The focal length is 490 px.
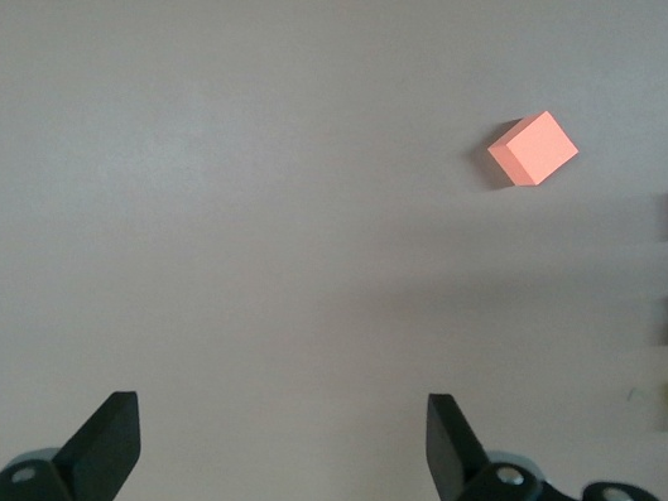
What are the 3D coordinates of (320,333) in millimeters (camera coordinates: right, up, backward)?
(-19, -109, -649)

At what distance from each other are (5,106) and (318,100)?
401 millimetres

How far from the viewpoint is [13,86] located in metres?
0.596

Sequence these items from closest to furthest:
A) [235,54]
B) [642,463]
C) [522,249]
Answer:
[235,54], [522,249], [642,463]

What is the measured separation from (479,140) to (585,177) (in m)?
0.144

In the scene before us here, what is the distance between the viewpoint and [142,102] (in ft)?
1.977

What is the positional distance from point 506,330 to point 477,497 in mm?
588

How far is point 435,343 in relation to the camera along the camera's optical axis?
65.4 cm

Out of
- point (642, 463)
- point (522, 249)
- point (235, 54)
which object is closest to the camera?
point (235, 54)

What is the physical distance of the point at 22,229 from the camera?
2.036 ft

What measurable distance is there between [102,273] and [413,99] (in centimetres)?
46.0

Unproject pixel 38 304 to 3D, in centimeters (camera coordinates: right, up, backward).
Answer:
(-39.5, -7.2, -63.5)

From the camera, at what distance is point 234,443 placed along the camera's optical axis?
2.190ft

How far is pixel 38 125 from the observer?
1.979ft

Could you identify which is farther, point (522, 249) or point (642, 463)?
point (642, 463)

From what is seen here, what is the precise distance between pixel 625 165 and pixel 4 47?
0.800m

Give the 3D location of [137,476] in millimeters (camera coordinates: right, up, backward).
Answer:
(-273, -313, -671)

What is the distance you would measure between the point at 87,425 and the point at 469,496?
3.74 inches

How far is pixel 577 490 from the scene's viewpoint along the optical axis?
68.7 centimetres

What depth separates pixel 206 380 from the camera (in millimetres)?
654

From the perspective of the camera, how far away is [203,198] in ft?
2.038

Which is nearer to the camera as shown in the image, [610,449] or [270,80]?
[270,80]
